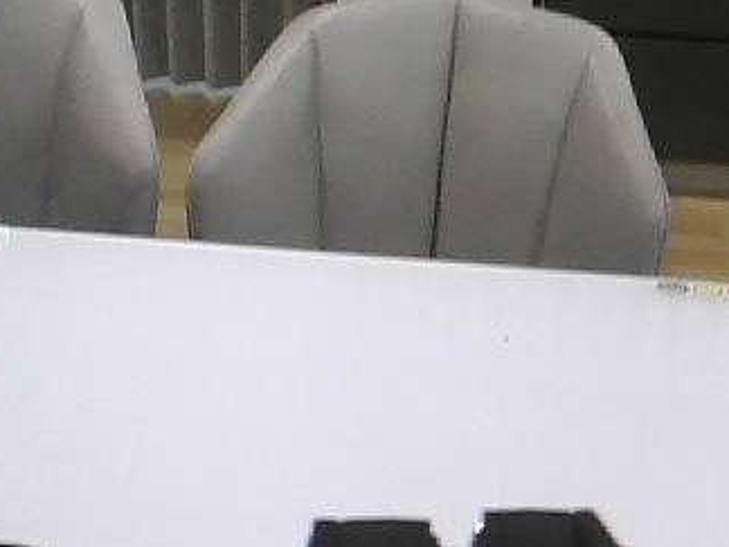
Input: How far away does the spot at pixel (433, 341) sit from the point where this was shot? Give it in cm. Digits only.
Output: 77.4
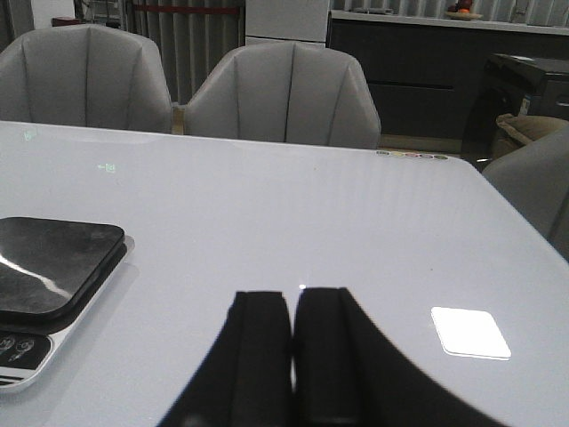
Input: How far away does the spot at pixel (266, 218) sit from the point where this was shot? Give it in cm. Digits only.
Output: 57.6
